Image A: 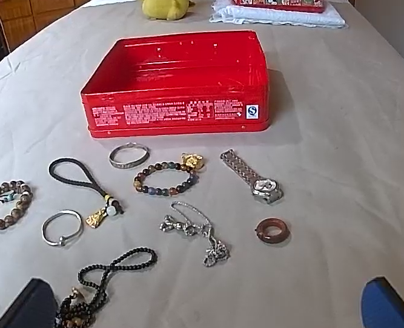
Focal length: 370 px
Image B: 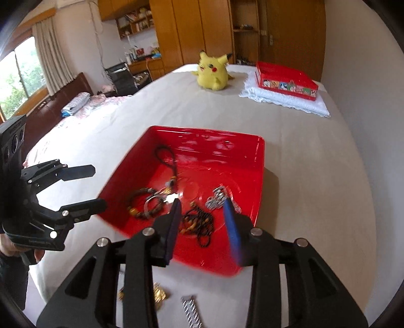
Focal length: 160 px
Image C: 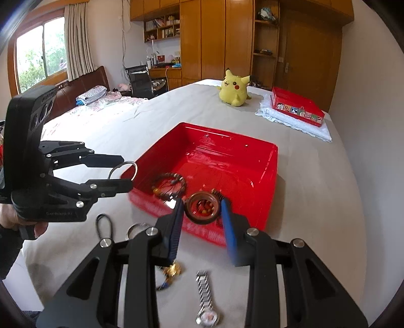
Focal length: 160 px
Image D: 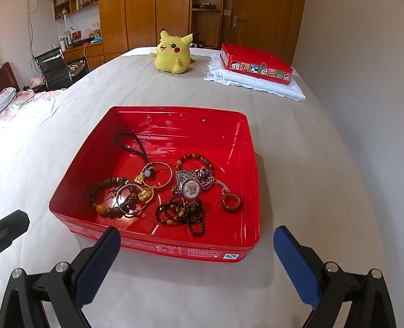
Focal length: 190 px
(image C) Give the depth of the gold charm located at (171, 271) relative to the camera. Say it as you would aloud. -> One hundred eighty-seven millimetres
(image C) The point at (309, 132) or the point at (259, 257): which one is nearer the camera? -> The point at (259, 257)
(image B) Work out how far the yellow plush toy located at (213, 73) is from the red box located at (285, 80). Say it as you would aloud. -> Two hundred seventy millimetres
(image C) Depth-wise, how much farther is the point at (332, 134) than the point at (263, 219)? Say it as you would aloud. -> Three hundred thirty-five millimetres
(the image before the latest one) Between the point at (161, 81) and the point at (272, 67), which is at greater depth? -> The point at (161, 81)
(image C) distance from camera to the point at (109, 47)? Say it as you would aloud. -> One thousand seven hundred sixty-seven millimetres
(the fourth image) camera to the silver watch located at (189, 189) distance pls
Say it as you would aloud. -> Two hundred thirty-eight millimetres
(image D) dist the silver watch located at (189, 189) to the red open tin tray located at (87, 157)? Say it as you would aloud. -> One hundred sixty-seven millimetres
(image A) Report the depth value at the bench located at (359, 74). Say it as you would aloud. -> Six hundred twenty-four millimetres
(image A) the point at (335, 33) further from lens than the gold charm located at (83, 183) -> Yes
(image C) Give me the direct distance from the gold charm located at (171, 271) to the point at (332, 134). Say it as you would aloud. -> Eight hundred eleven millimetres
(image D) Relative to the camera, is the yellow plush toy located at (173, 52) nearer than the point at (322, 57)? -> Yes
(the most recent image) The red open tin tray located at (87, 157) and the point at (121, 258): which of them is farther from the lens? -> The red open tin tray located at (87, 157)
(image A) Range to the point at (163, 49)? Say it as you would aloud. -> Six hundred forty-eight millimetres
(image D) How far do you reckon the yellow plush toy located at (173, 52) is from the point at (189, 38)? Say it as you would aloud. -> Seventy-one millimetres
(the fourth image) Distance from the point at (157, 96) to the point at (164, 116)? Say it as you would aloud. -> One hundred eighty-three millimetres
